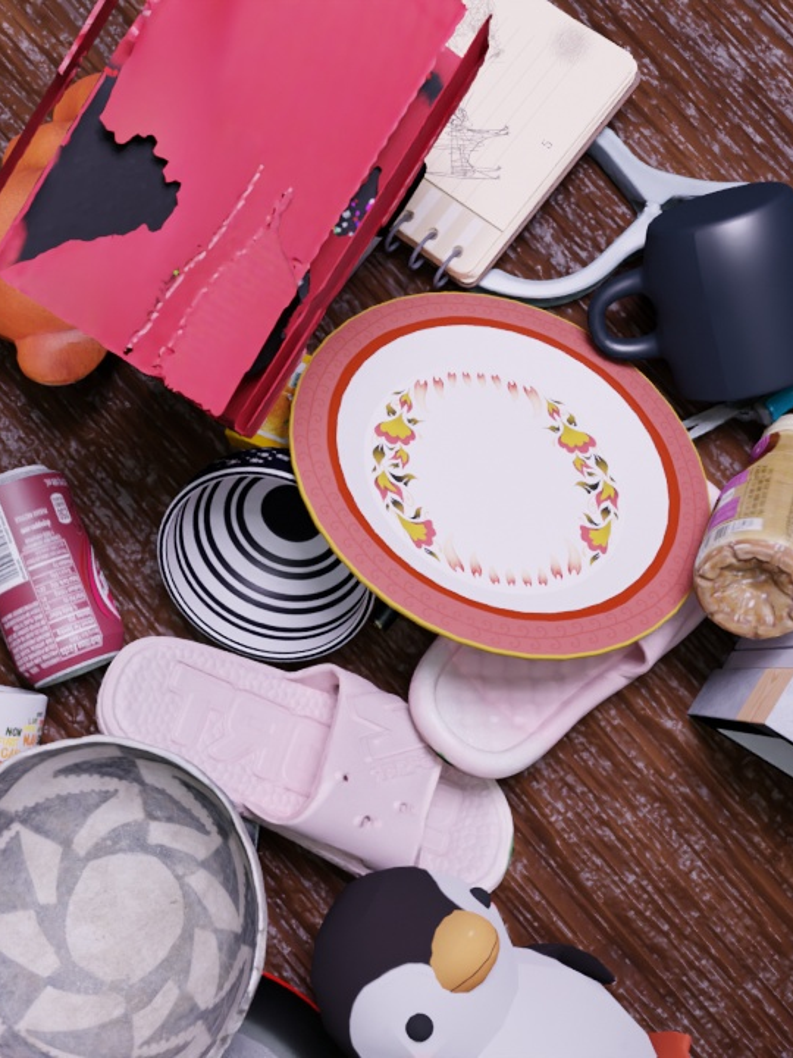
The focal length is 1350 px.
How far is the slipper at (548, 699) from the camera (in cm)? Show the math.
Opposite edges: (413, 674), (699, 624)
Actual span parallel to the image plane ≈ 15.6 cm
Span in the image = √((699 − 413)² + (674 − 624)²) = 290 px
Depth = focal length × actual span / span in the image = 1350 × 15.6 / 290 = 72.6 cm
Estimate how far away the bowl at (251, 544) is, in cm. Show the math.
Opposite edges: (211, 464), (328, 655)
Actual span parallel to the image plane ≈ 12.3 cm
Span in the image = √((328 − 211)² + (655 − 464)²) = 224 px
Depth = focal length × actual span / span in the image = 1350 × 12.3 / 224 = 74.1 cm
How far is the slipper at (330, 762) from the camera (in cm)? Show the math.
Opposite edges: (123, 649), (511, 859)
Actual span parallel to the image plane ≈ 23.3 cm
Span in the image = √((511 − 123)² + (859 − 649)²) = 441 px
Depth = focal length × actual span / span in the image = 1350 × 23.3 / 441 = 71.3 cm
